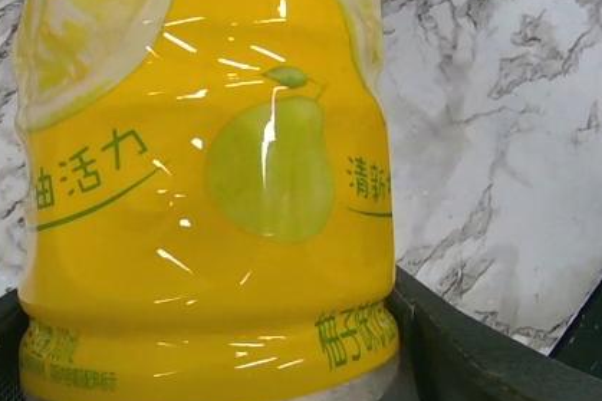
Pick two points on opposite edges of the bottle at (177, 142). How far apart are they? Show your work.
Real size ≈ 5.7 cm
Endpoints: (25, 144), (389, 141)
Size in pixels = √((389 - 25)² + (144 - 141)²) = 364 px
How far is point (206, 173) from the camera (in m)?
0.09
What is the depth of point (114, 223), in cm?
8.6
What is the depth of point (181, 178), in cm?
8.5
